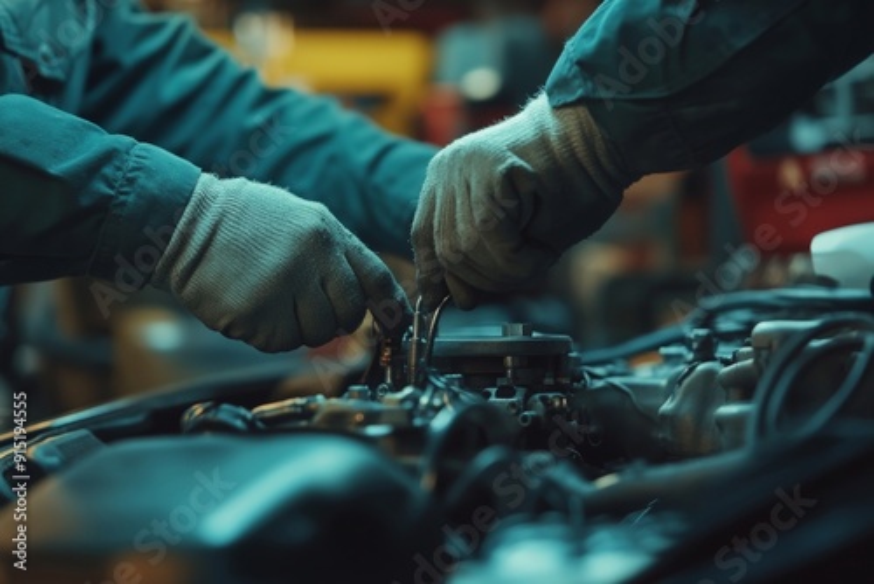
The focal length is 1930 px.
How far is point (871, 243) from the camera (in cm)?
137.8
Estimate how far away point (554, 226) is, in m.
1.347
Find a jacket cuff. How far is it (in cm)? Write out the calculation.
Position in the image: (142, 215)
Edge pixels: (114, 282), (168, 152)
Span in the image = √((168 − 114)² + (282 − 152)²) = 141 px
True span ≈ 10.0 cm
Depth = focal length × true span / span in the image = 1930 × 10.0 / 141 = 136.9 cm
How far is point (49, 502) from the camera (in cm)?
105.1
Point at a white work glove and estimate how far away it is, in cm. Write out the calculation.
Position in the image: (273, 268)
Edge pixels: (173, 236), (408, 312)
Span in the image = √((408 − 173)² + (312 − 236)²) = 247 px
True span ≈ 17.1 cm
Depth = focal length × true span / span in the image = 1930 × 17.1 / 247 = 133.6 cm
